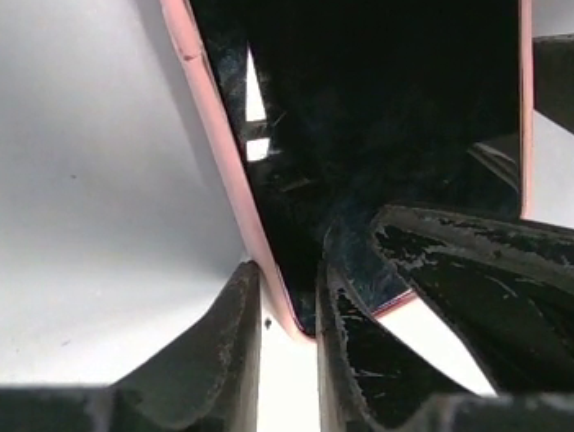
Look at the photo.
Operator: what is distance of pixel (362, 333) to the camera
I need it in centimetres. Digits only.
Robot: 10.1
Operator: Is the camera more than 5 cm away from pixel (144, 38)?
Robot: yep
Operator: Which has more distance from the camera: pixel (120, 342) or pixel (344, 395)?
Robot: pixel (120, 342)
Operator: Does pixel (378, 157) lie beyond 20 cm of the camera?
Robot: nope
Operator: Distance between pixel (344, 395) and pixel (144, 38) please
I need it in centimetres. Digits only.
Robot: 7.6
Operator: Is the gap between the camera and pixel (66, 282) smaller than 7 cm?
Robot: nope
